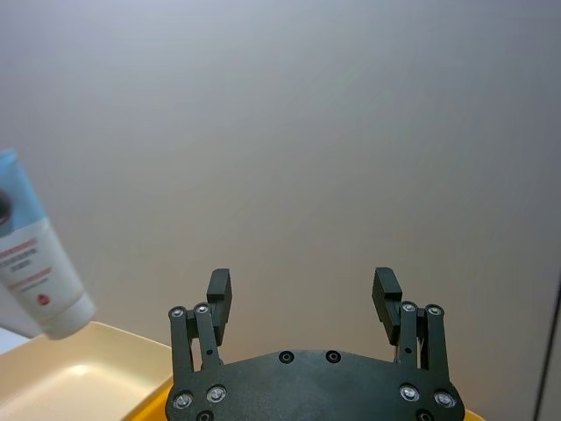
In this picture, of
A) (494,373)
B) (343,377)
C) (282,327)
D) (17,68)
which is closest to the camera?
(343,377)

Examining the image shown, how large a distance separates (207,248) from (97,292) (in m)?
0.250

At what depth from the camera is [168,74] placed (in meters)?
0.451

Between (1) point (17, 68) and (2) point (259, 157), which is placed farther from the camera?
(1) point (17, 68)

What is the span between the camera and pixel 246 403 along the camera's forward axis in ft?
0.349

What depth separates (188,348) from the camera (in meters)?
0.134

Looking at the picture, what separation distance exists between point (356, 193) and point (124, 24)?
38.9cm

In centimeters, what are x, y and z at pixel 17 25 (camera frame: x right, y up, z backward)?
(-42.3, 29.6, -54.7)

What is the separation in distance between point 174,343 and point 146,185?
40.2cm

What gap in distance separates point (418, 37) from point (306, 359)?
1.081 feet

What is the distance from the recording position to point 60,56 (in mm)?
522

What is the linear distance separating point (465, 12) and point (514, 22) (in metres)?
0.042

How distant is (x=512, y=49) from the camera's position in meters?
0.304

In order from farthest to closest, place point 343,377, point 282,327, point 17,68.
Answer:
point 17,68 > point 282,327 > point 343,377

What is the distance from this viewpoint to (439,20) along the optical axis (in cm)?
32.2

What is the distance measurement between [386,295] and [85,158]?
0.537 meters

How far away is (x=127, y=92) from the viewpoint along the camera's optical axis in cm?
48.4

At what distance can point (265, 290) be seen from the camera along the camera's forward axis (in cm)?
44.5

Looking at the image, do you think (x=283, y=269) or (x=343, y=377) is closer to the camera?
(x=343, y=377)

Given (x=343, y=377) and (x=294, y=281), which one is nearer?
(x=343, y=377)

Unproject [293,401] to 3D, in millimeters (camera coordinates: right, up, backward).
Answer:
(3, -59, -106)

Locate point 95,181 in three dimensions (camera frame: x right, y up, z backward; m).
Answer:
(-0.293, 0.045, -0.537)

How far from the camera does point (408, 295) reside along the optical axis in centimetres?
37.5
